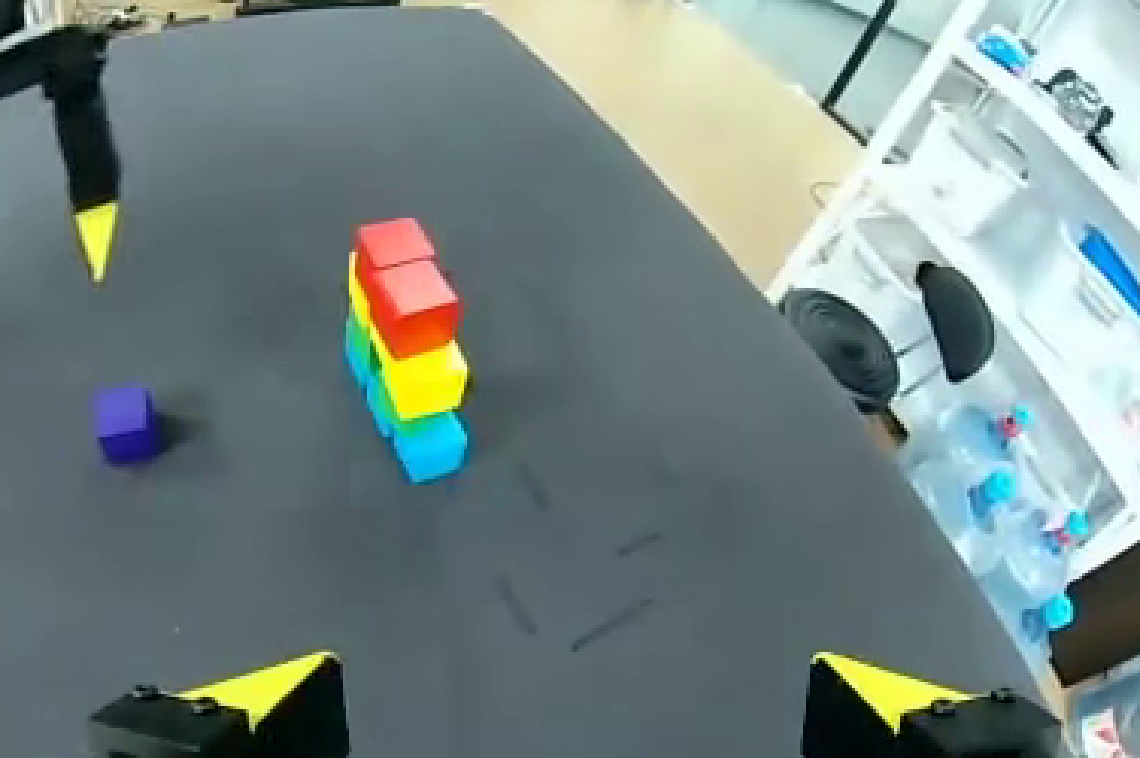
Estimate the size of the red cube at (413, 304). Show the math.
Physical size ≈ 4.1 cm
Opposite edges: (400, 263), (429, 350)
Size in the image = √((429 − 400)² + (350 − 263)²) = 92 px
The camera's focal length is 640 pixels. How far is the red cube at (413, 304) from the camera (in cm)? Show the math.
Depth = focal length × physical size / size in the image = 640 × 4.1 / 92 = 28.5 cm
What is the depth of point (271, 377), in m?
0.348
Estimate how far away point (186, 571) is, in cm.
27.1
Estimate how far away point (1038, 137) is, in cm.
132.4
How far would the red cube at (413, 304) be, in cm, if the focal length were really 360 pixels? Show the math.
Depth = focal length × physical size / size in the image = 360 × 4.1 / 92 = 16.0 cm
